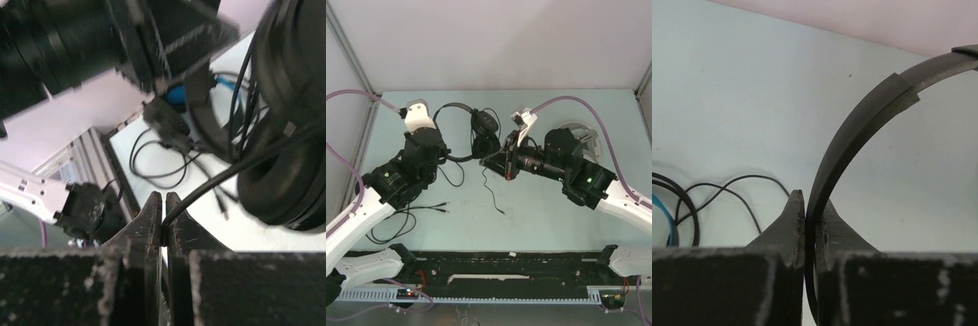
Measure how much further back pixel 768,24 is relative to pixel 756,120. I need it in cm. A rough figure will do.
9 centimeters

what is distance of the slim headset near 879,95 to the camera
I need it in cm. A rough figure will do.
9 centimeters

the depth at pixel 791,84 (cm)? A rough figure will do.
55 centimeters

